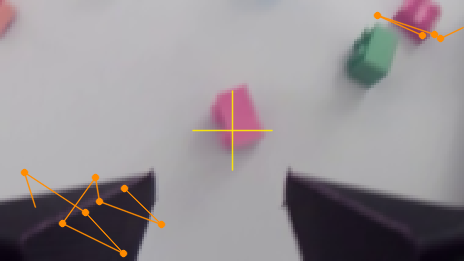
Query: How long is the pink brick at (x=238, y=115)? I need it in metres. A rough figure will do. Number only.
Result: 0.03
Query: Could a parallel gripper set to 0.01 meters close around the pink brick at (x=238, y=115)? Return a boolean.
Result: False
